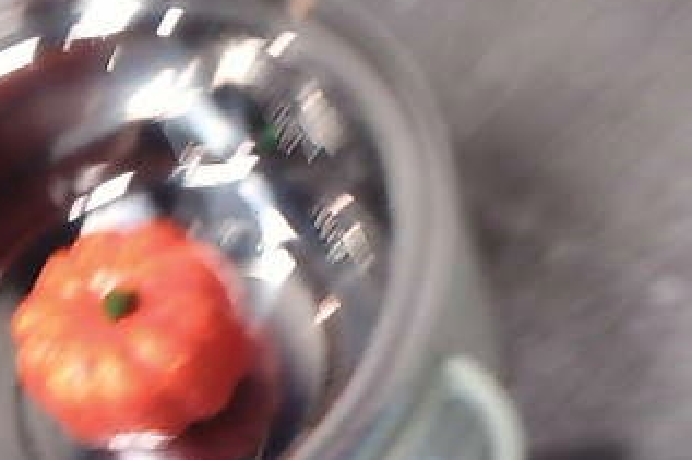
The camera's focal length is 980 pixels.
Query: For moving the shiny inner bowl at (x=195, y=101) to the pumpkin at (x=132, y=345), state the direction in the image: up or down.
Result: Down.
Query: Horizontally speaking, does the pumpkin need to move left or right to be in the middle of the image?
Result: Right.
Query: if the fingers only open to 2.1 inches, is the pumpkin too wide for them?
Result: Yes.
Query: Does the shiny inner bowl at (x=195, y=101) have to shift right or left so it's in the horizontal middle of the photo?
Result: Right.
